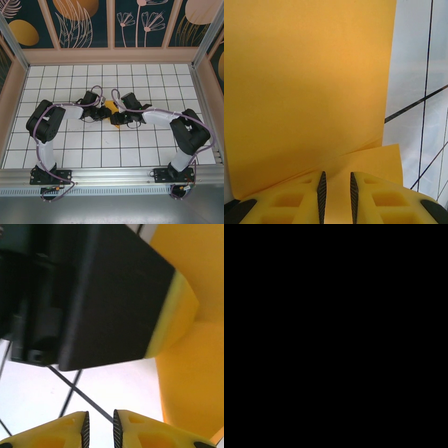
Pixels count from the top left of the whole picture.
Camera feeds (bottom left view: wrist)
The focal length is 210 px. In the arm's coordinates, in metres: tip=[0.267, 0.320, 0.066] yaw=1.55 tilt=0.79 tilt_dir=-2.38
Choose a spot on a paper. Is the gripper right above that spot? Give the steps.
Paper: at (214, 358)
Going straight down, the gripper lands at: (149, 400)
Offset right in the picture ≈ 0.038 m
Offset up in the picture ≈ 0.027 m
Picture right, in the arm's axes = (cos(yaw), sin(yaw)) = (cos(1.55), sin(1.55)) = (0.021, 1.000)
Picture up, in the arm's axes = (-sin(yaw), cos(yaw)) = (-1.000, 0.021)
Move = offset right * picture right + offset up * picture up = 0.038 * (0.021, 1.000) + 0.027 * (-1.000, 0.021) = (-0.026, 0.039) m
Target = tip + move = (0.267, 0.320) + (-0.026, 0.039) = (0.241, 0.359) m
Distance to move = sqrt((-0.026)^2 + 0.039^2) = 0.047 m
Lined up (within 0.02 m)? 0.047 >= 0.02, so no
